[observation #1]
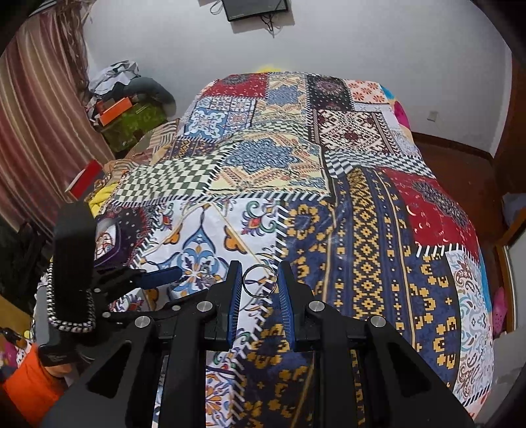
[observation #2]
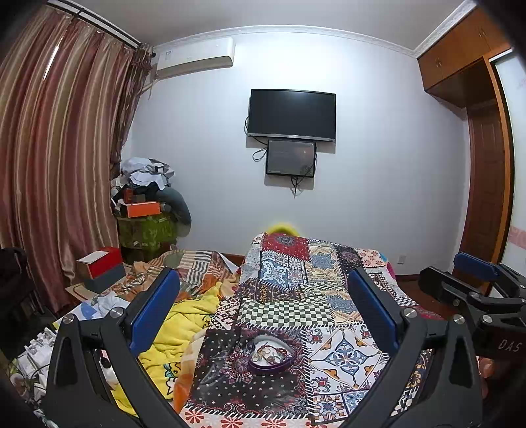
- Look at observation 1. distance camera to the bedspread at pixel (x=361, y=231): 17.3 centimetres.
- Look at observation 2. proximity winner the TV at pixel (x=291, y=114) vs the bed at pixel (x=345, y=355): The bed.
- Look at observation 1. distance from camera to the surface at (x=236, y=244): 23.8 centimetres.
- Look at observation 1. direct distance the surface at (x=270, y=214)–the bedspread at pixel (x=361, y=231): 10.8 centimetres.
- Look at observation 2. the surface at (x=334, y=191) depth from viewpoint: 165.2 centimetres.
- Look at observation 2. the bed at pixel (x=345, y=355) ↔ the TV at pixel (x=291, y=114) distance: 163.1 centimetres.
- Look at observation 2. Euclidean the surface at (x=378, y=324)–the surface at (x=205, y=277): 109.7 centimetres.
